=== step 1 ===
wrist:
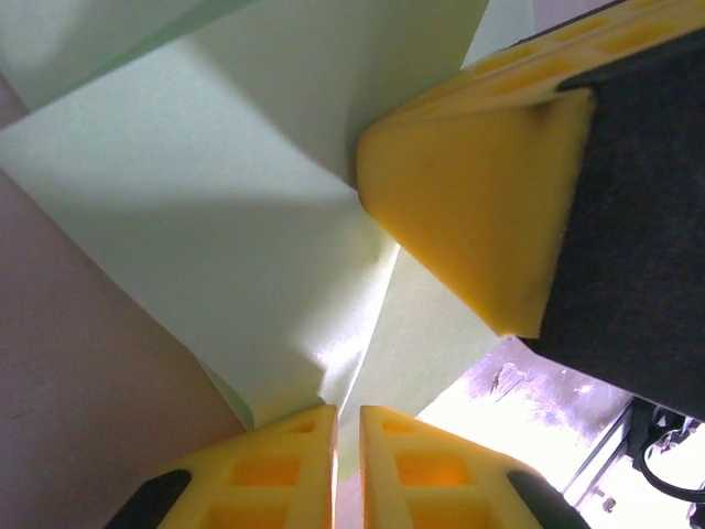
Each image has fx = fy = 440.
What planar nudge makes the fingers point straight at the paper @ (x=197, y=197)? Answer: I'd say 2.2 cm to the left and 5.3 cm up.
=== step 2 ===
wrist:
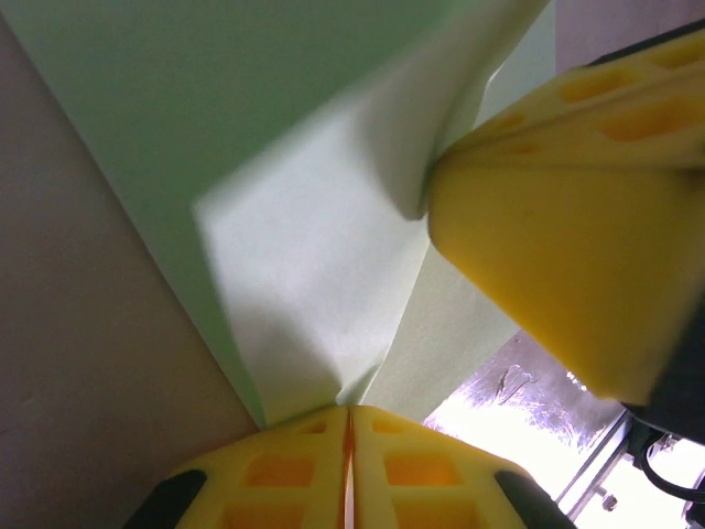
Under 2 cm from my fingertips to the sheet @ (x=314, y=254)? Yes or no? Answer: no
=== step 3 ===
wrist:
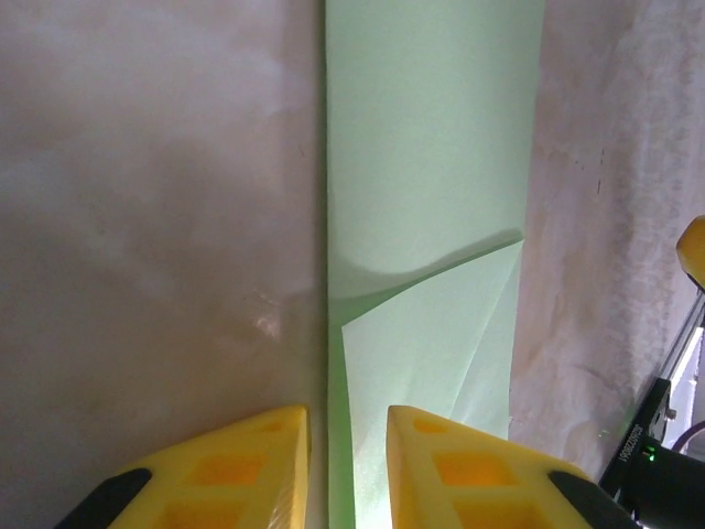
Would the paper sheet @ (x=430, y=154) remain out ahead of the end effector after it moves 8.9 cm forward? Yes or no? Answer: no
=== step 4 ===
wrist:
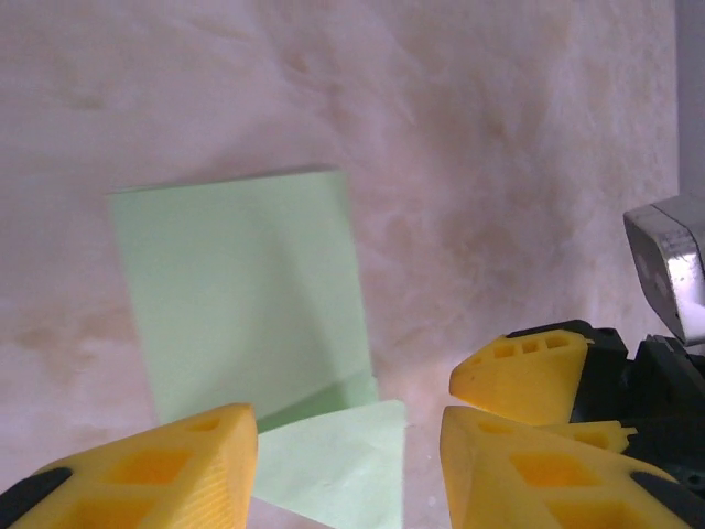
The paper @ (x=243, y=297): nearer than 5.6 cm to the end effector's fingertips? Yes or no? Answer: no
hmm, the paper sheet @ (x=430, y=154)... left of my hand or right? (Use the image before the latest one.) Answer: Confirmed: right.
